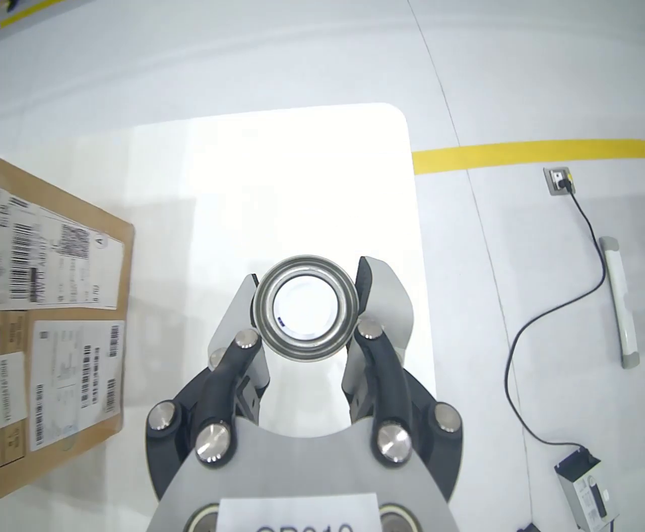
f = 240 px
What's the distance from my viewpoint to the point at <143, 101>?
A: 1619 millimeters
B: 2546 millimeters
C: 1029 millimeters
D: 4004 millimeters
C
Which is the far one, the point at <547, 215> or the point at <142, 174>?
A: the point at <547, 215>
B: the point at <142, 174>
A
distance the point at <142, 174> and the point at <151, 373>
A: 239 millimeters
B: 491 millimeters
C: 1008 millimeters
A
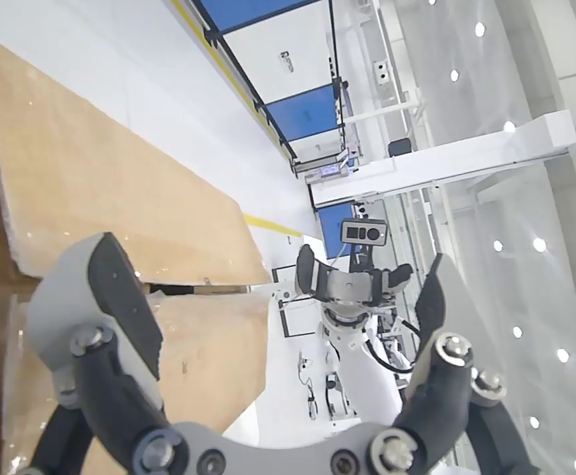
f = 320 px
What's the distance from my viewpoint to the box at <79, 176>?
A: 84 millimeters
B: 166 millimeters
B
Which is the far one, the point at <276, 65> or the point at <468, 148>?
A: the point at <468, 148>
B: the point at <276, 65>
A
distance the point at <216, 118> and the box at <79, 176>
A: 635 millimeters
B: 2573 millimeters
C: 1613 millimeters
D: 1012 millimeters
B
